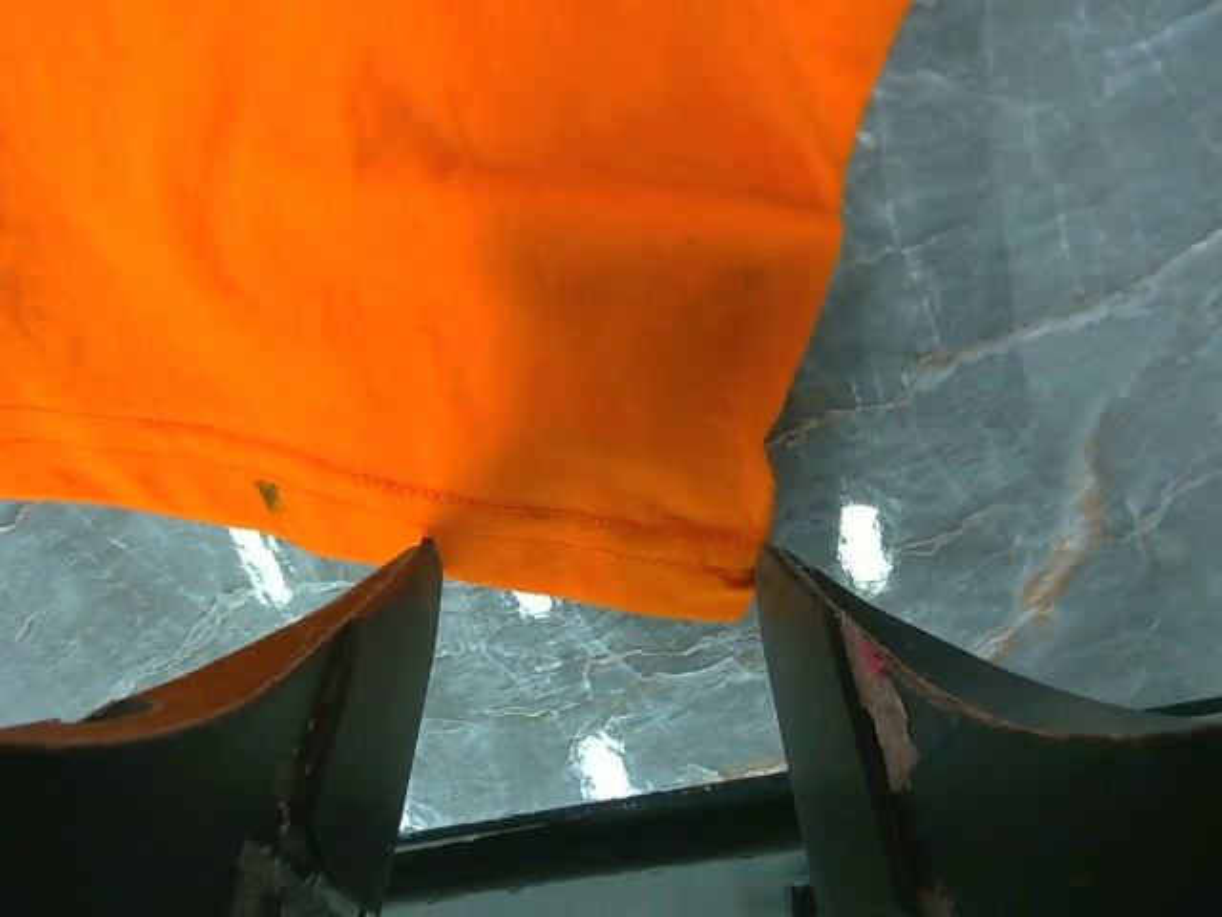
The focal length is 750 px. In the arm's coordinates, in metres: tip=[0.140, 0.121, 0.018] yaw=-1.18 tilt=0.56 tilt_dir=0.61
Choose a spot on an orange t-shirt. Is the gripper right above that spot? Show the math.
Orange t-shirt: at (459, 287)
Spot straight below the gripper: (601, 552)
Offset right in the picture ≈ -0.025 m
Offset up in the picture ≈ 0.054 m
Picture right, in the arm's axes = (cos(yaw), sin(yaw)) = (cos(-1.18), sin(-1.18)) = (0.381, -0.925)
Picture up, in the arm's axes = (-sin(yaw), cos(yaw)) = (0.925, 0.381)
Move = offset right × picture right + offset up × picture up = -0.025 × (0.381, -0.925) + 0.054 × (0.925, 0.381) = (0.040, 0.044) m
Target = tip + move = (0.140, 0.121) + (0.040, 0.044) = (0.180, 0.165) m
Length of the move = √(0.040² + 0.044²) = 0.059 m
Lined up (within 0.02 m)? 0.059 ≥ 0.02, so no
